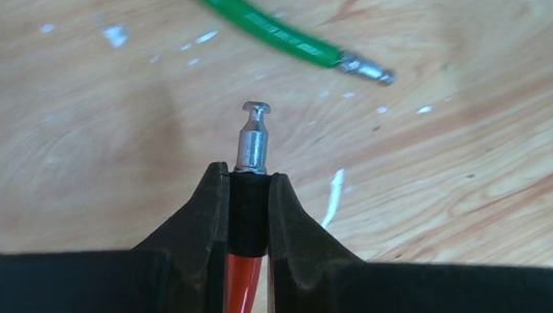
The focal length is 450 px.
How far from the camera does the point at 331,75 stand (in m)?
0.23

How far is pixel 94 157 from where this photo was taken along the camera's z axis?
0.20 meters

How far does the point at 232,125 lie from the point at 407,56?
102 millimetres

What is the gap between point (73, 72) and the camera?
192 millimetres

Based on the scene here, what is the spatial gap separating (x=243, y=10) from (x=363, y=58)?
6.9 cm

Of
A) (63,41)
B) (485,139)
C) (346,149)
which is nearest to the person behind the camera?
(63,41)

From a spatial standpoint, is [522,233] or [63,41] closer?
[63,41]

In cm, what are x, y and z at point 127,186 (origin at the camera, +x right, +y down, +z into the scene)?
(-7.0, 1.4, 20.7)

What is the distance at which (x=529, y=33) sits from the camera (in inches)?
10.25

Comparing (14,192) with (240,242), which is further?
(14,192)

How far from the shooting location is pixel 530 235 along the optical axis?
0.28 meters

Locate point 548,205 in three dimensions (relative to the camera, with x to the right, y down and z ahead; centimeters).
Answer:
(16.7, 3.0, 28.5)

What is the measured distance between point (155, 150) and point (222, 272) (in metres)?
0.15

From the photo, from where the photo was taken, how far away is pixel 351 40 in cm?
22.8

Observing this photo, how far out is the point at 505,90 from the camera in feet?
0.86

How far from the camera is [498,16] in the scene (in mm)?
252

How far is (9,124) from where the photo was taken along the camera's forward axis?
188mm

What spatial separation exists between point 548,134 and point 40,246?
287mm

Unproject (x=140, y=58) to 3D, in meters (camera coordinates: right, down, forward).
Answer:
(-0.063, -0.045, 0.199)

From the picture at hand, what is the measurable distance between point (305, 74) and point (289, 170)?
49mm

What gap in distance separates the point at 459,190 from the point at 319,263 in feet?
0.69

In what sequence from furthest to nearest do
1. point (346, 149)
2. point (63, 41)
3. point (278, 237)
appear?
point (346, 149) > point (63, 41) > point (278, 237)

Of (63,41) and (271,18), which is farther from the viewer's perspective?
(271,18)
